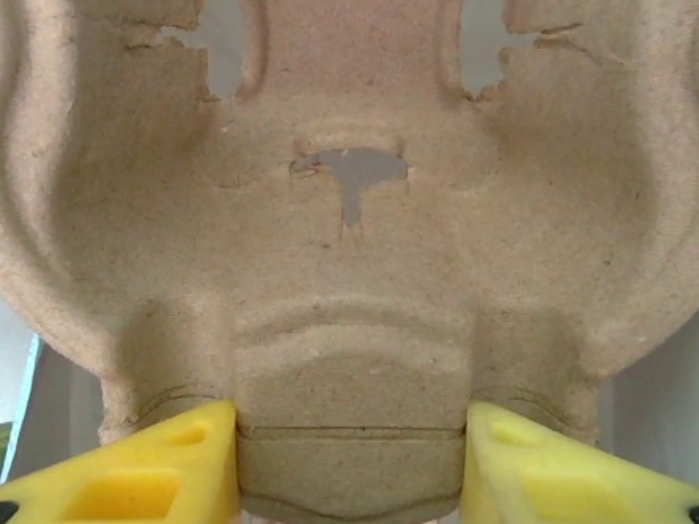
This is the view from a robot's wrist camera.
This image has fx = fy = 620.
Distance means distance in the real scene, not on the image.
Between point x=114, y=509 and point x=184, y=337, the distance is 22 mm.
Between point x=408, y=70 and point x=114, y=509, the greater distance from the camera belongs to point x=408, y=70.
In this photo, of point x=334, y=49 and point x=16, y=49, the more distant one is point x=334, y=49.
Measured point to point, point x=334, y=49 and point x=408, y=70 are 12 mm apart.
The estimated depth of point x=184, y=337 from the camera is 86 mm.
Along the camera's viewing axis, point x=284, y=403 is 83 mm out.
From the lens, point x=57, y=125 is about 69 mm away.
